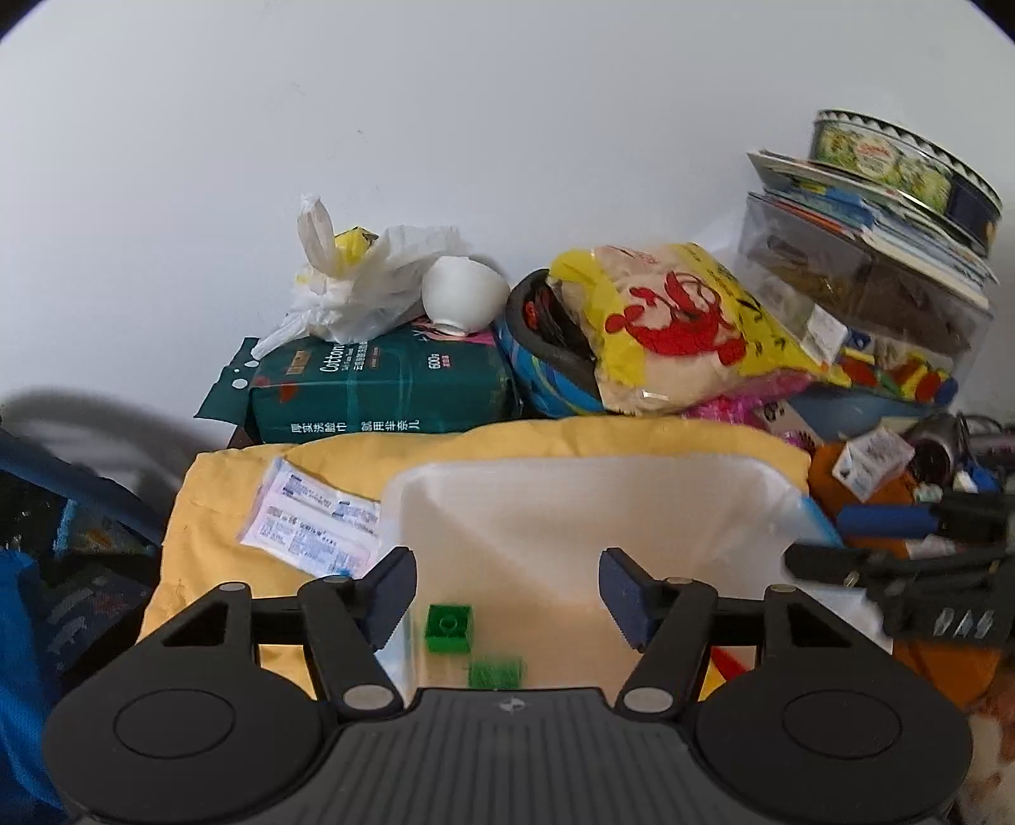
**Is it true that the yellow snack bag at <686, 324> is anywhere but the right half of the image?**
No

**The yellow snack bag at <686, 324> gets reached by a sideways scan starting at the image centre if the scan goes which way, left or right?**
Right

**Sharing only one half of the picture, left or right, which half would mostly show the yellow cushion at <216, 508>?**
Left

**Pulling the yellow cushion at <216, 508> toward the side edge of the photo it's closest to: right or left?**
Left

